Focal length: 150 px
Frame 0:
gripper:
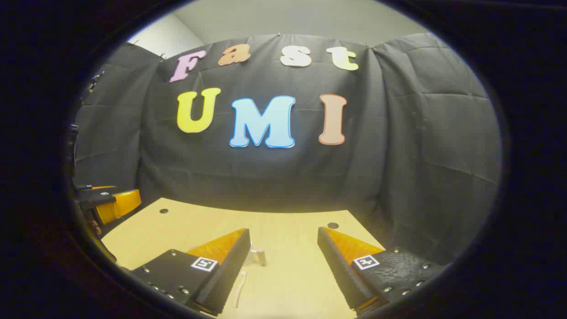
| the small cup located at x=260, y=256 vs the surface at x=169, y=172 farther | surface at x=169, y=172 |
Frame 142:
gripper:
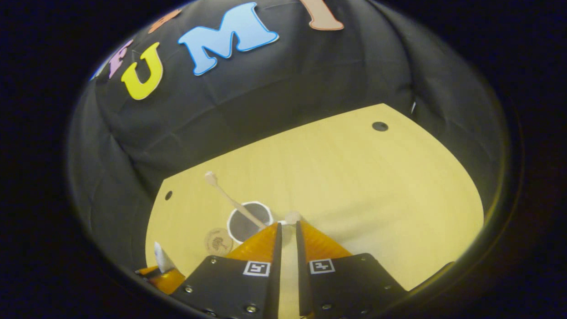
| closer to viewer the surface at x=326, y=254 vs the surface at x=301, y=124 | surface at x=326, y=254 |
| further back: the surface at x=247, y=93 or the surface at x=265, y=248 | surface at x=247, y=93 |
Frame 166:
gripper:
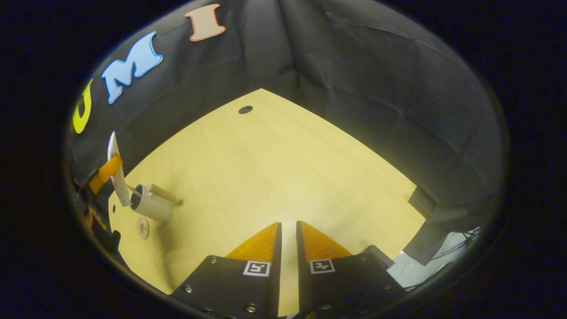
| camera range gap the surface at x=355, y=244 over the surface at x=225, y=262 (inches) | 4 |
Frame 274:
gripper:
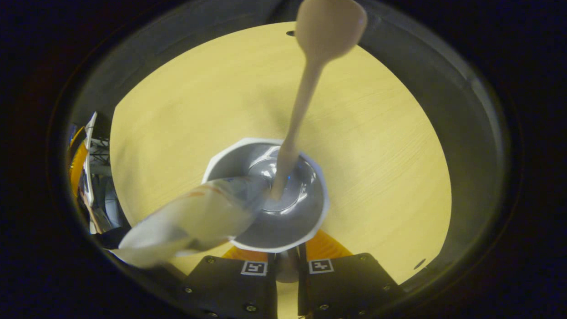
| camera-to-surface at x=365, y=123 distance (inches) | 7 |
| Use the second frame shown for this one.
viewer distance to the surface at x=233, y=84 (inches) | 18 |
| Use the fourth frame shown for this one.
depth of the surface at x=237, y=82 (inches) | 8 |
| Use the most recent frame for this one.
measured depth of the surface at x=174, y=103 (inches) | 8 |
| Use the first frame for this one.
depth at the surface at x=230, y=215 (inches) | 25 |
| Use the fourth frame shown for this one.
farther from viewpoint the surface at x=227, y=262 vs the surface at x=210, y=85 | surface at x=210, y=85 |
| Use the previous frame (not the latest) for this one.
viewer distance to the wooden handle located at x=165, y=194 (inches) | 9 |
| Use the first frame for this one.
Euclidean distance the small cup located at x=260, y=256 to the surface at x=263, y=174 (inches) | 20 |
